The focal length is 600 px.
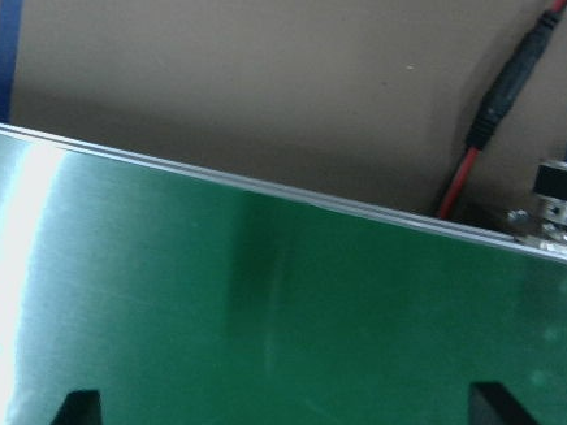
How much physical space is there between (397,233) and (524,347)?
0.179 feet

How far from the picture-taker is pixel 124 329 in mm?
200

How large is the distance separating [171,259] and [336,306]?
55 millimetres

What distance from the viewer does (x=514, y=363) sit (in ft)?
0.655

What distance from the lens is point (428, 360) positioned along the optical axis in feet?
0.656

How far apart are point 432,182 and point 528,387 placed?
87 millimetres

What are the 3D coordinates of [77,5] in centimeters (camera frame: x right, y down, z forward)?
(-8.6, -8.7, 24.2)

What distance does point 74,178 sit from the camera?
19.0 cm

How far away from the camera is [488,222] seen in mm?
232

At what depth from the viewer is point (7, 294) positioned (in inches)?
7.79

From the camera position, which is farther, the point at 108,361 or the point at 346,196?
the point at 346,196

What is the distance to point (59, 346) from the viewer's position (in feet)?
0.659

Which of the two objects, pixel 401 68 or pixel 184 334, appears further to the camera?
pixel 401 68

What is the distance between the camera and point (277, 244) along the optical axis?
0.634 feet

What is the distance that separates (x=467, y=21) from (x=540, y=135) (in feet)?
0.181

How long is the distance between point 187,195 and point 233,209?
0.015m

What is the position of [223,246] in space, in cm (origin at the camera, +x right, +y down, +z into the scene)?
(-2.0, 1.1, 19.4)

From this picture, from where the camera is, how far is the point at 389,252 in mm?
193

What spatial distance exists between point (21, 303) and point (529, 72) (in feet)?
0.682

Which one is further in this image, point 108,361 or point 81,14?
point 81,14

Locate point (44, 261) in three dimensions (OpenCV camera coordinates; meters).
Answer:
(-0.079, 0.016, 0.196)
